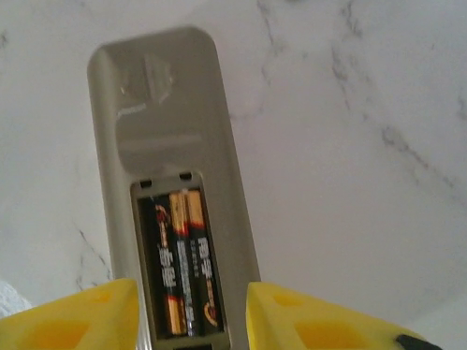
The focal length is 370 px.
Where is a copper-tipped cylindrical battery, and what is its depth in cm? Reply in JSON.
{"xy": [211, 314], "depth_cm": 11.2}
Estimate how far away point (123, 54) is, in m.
0.13
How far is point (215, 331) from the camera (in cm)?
11.1
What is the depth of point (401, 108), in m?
0.14
